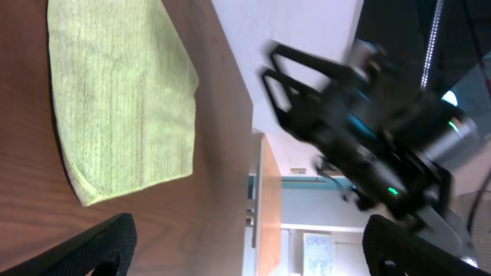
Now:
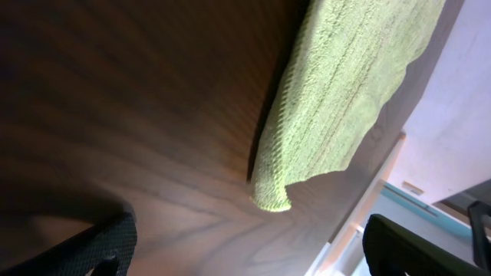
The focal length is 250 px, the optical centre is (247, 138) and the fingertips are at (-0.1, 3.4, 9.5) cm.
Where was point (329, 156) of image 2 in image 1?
[158, 167]
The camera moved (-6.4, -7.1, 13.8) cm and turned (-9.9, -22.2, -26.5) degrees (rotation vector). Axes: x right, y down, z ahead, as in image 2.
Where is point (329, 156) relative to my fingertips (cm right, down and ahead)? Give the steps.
Match in image 1: (158, 167)
Lens distortion: small
Corrected for the turn = (158, 167) rotated by (9.9, 22.2, 26.5) degrees = (262, 105)
Disparity in x = 262 - 329 = -67 px
Pixels from centre = 262 - 247 = 15 px
Depth = (focal length × move right - pixels from centre × move ahead) / disparity = (250 × (-6.4) - 15 × 13.8) / (-67) = (-1600 - 207) / (-67) = -1807 / (-67) = 27.0 cm
Right of the camera = (x - centre x) × depth / focal length = (329 - 247) × 27.0 / 250 = 8.9 cm
Down from the camera = (y - centre y) × depth / focal length = (156 - 138) × 27.0 / 250 = 1.9 cm
Offset = (right, down, depth) - fingertips = (8.9, 1.9, 27.0) - (-0.1, 3.4, 9.5) = (9.0, -1.5, 17.5) cm
If I closed now, would that point be between the fingertips? no
